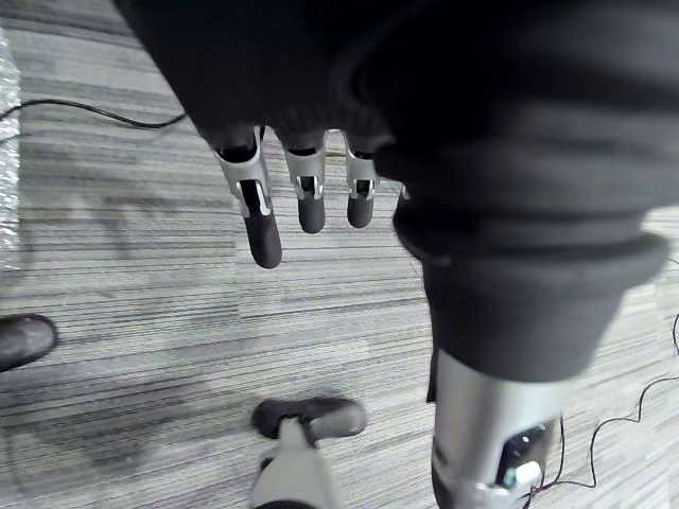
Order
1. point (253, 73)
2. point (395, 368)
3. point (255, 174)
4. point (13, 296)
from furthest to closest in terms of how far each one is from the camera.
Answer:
point (395, 368)
point (13, 296)
point (255, 174)
point (253, 73)

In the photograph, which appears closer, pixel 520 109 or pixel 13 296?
pixel 520 109

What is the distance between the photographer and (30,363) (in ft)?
1.52

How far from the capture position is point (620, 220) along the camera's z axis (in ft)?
0.20

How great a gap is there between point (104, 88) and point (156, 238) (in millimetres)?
253

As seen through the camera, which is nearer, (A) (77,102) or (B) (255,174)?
(B) (255,174)

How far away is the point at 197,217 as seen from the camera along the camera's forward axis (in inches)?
22.07

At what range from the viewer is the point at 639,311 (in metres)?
1.16

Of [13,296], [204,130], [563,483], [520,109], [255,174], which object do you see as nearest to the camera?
[520,109]

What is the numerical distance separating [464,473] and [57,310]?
60.4 centimetres

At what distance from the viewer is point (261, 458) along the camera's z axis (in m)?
0.58

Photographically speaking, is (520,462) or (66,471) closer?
(520,462)

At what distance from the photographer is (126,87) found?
0.53 metres

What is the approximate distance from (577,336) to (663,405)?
1.69 meters

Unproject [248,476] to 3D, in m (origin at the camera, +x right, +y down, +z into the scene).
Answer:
(-0.176, 0.374, 0.566)

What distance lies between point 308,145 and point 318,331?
1.697 feet

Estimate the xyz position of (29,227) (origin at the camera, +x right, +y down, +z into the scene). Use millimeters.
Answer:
(-470, -55, 469)

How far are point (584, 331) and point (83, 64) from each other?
2.386 feet

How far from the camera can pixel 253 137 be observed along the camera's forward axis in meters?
0.11

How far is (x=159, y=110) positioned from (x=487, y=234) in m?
0.65

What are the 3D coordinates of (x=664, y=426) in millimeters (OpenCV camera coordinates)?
(1202, 617, 1199)

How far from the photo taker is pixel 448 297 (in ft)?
0.24

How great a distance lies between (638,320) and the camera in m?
1.15
